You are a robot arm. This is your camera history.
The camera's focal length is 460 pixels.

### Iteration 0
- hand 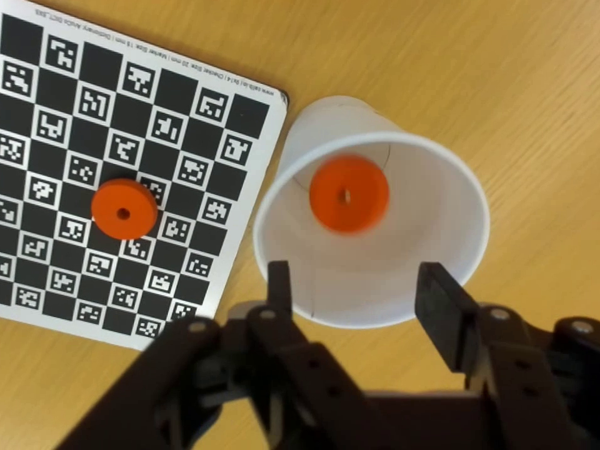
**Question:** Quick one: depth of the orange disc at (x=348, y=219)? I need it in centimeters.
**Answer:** 22.1

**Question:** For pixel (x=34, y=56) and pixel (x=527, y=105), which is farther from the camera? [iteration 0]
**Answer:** pixel (x=527, y=105)

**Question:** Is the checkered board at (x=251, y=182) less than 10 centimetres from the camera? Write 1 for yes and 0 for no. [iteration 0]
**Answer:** 0


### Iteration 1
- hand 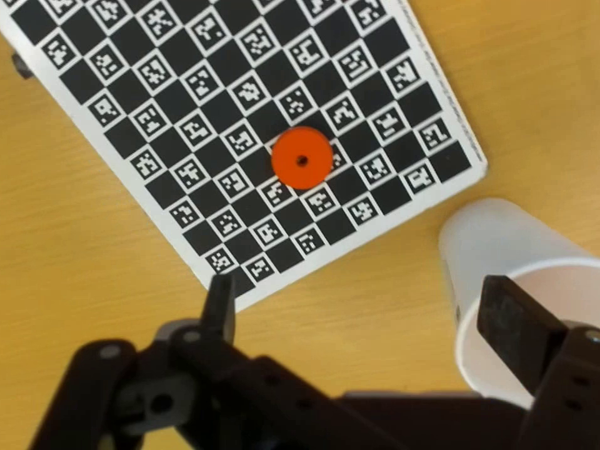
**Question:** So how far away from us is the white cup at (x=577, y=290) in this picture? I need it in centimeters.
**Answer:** 25.7

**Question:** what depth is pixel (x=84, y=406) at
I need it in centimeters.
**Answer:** 8.7

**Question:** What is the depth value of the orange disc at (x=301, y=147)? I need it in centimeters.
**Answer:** 27.0


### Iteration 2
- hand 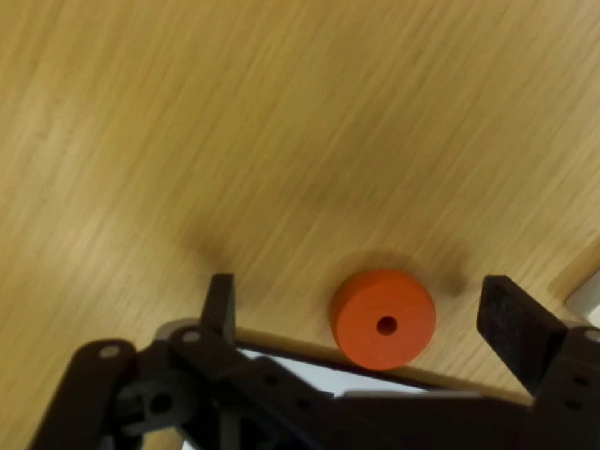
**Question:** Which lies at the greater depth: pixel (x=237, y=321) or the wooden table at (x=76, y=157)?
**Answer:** pixel (x=237, y=321)

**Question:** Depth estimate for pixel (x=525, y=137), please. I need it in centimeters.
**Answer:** 15.7

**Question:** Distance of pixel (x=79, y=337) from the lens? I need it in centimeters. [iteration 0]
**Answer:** 33.5

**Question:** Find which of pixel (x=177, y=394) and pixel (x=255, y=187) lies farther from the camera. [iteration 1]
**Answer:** pixel (x=255, y=187)

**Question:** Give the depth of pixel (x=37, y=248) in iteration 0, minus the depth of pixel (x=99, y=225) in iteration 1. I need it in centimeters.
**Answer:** -5.3

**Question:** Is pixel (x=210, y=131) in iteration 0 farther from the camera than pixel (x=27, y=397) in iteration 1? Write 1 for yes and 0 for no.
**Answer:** 0

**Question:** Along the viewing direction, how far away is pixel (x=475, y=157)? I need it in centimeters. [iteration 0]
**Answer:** 28.0

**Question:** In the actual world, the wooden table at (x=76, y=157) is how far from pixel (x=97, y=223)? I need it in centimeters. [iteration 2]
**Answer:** 2.2

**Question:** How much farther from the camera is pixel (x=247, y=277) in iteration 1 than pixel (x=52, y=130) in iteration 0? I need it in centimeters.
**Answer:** 7.0

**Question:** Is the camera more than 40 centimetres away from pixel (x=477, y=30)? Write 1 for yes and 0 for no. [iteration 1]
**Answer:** 0

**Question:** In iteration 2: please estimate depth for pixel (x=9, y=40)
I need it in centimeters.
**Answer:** 12.8

